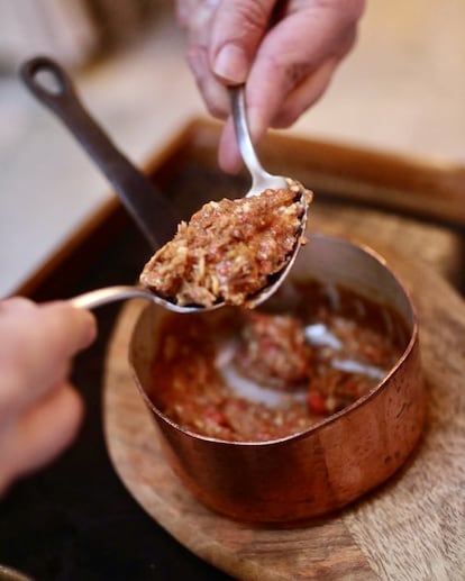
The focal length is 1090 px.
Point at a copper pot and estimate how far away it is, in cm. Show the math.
Location: (320, 446)
Opposite edges: (210, 507), (412, 311)
Apparent size = √((412 - 210)² + (507 - 311)²) = 281 px
Physical size ≈ 12.2 cm
Distance from the camera = focal length × physical size / apparent size = 1090 × 12.2 / 281 = 47.3 cm
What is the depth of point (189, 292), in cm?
46.8
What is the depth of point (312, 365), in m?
0.567
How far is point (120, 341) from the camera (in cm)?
61.0
